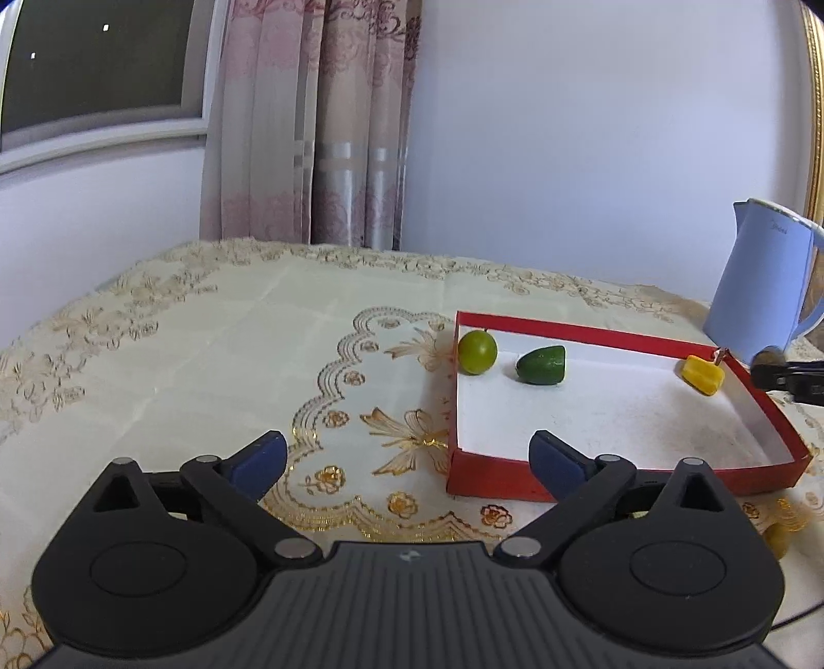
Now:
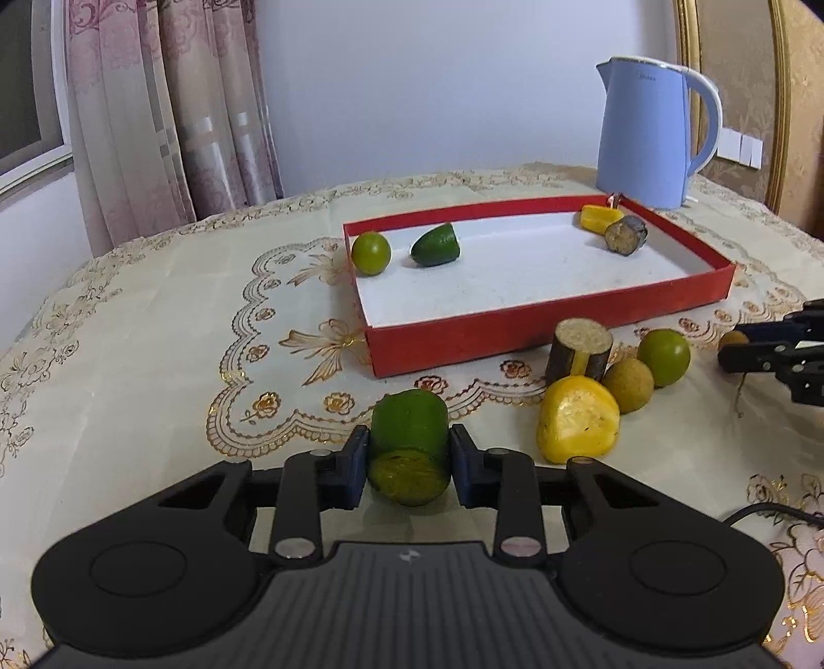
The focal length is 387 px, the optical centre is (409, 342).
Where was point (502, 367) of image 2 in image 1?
hidden
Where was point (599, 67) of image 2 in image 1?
[735, 205]
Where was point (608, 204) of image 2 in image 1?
[712, 358]
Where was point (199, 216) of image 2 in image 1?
[313, 238]
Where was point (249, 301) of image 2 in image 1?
[341, 357]
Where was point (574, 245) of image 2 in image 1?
[670, 396]
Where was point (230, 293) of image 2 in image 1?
[325, 340]
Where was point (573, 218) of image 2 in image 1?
[677, 365]
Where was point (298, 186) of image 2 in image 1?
[418, 238]
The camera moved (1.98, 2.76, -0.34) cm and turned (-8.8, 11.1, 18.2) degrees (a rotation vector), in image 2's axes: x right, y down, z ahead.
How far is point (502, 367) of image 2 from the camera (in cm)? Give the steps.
Match in image 1: hidden, so can't triangulate
Depth ≈ 22.6 cm
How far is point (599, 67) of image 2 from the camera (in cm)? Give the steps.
Match in image 1: (735, 205)
Lens distortion: too large to triangulate
Depth ≈ 42.9 cm
